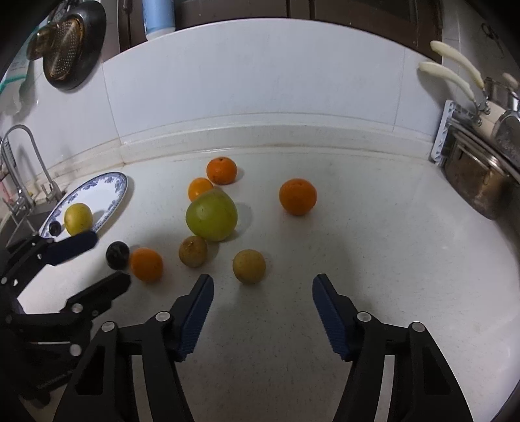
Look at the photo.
the green apple at (212, 216) broader than 4 inches
Options: Yes | No
Answer:
No
Which is farther out, the dark fruit at (118, 252) or the blue-and-white patterned plate at (101, 194)?
Options: the dark fruit | the blue-and-white patterned plate
Answer:
the blue-and-white patterned plate
